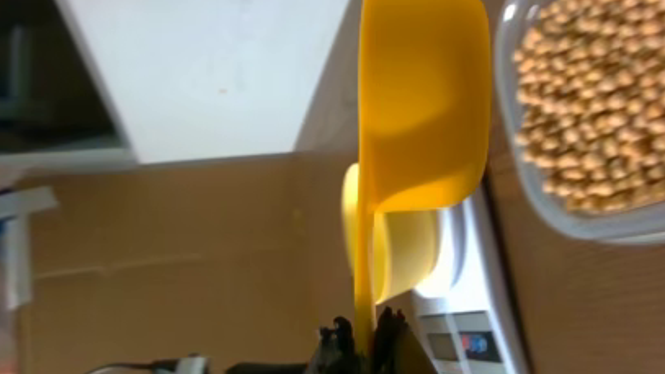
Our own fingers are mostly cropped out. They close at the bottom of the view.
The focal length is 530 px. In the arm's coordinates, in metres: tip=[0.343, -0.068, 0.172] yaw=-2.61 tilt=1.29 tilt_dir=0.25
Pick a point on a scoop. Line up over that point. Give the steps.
Scoop: at (425, 51)
Spot straight below the gripper: right of the picture
Offset right in the picture ≈ -0.018 m
Offset up in the picture ≈ 0.058 m
Picture right, in the arm's axes = (cos(yaw), sin(yaw)) = (cos(-2.61), sin(-2.61)) = (-0.862, -0.507)
Picture up, in the arm's axes = (-sin(yaw), cos(yaw)) = (0.507, -0.862)
Move = offset right * picture right + offset up * picture up = -0.018 * (-0.862, -0.507) + 0.058 * (0.507, -0.862) = (0.045, -0.041) m
Goal = tip + move = (0.343, -0.068) + (0.045, -0.041) = (0.388, -0.109) m
Distance to move = sqrt(0.045^2 + (-0.041)^2) = 0.061 m
Lined up before the move (within 0.02 m)? 0.061 >= 0.02, so no
